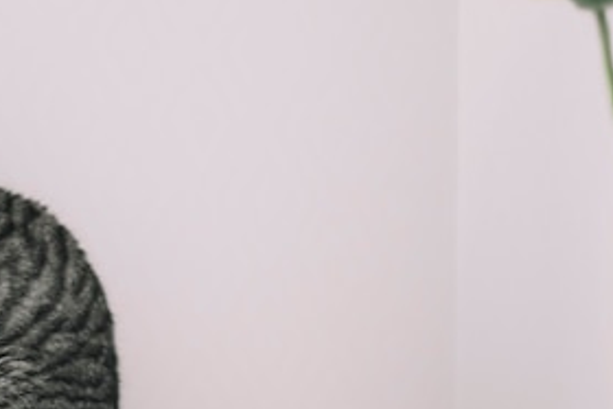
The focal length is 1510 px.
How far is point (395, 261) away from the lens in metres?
2.11

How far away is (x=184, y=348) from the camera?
6.27 ft

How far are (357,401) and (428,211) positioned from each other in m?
0.29

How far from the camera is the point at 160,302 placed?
190 cm

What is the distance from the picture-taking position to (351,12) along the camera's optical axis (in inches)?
82.8

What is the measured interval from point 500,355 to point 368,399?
0.62ft

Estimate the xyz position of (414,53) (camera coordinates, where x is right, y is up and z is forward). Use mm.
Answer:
(152, 213, 2160)

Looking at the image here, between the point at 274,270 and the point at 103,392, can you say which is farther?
the point at 274,270

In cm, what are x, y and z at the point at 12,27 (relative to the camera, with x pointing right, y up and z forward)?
(-35, 21, 180)

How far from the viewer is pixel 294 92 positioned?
2042 millimetres

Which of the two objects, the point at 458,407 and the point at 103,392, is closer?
the point at 103,392

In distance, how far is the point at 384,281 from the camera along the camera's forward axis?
6.87 ft

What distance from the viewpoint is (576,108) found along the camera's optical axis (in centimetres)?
200

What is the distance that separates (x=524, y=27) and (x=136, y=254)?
0.63m

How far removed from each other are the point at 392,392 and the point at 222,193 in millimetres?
379

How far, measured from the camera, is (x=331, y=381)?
204 centimetres

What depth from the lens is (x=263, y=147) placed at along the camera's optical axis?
2.01 meters

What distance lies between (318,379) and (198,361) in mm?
191

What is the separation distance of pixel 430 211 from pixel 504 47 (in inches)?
9.8

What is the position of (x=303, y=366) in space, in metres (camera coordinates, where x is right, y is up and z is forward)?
(0.00, -0.22, 2.01)

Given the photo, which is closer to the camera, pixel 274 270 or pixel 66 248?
pixel 66 248
